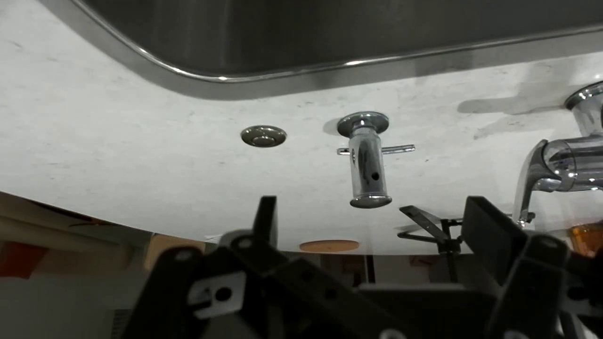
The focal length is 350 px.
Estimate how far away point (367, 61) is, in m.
0.250
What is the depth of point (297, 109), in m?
0.309
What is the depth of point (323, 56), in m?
0.244
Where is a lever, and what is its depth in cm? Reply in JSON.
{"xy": [527, 176], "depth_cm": 27.7}
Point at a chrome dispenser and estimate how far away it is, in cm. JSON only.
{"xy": [368, 162], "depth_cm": 30.9}
